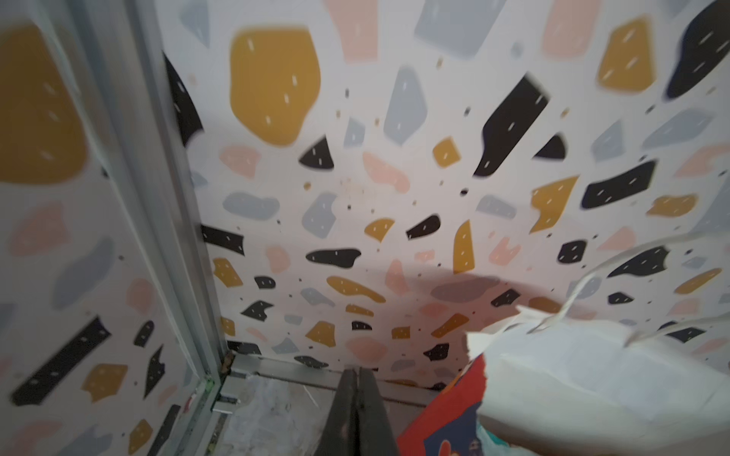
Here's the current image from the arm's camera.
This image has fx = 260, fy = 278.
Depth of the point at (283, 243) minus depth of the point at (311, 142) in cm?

6.0cm

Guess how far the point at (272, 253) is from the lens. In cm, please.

25.3cm

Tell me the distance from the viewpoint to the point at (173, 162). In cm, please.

19.0cm

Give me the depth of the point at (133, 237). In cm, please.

19.5cm

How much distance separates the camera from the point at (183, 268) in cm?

24.3cm

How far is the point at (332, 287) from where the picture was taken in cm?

28.1cm

